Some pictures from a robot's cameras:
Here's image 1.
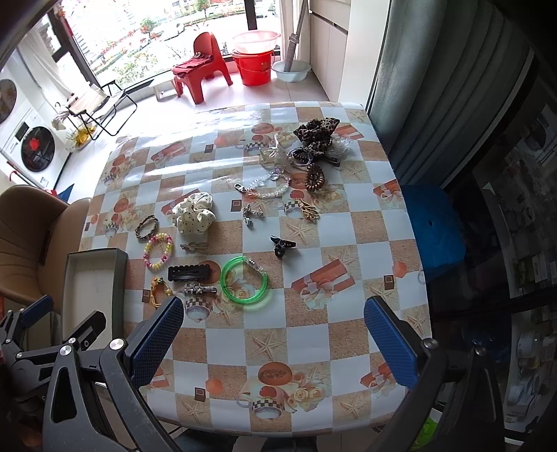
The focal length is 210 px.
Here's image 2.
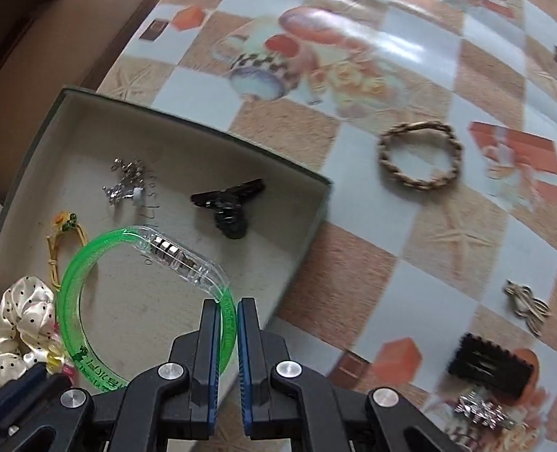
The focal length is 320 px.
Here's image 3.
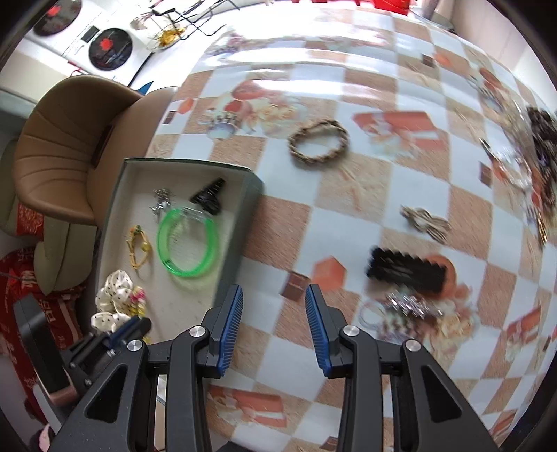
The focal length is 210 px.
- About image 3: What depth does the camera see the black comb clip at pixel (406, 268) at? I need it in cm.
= 16.1
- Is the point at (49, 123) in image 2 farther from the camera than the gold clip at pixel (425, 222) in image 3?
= Yes
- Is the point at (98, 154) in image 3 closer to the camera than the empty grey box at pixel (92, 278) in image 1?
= No
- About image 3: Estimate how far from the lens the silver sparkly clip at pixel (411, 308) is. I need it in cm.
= 15.3
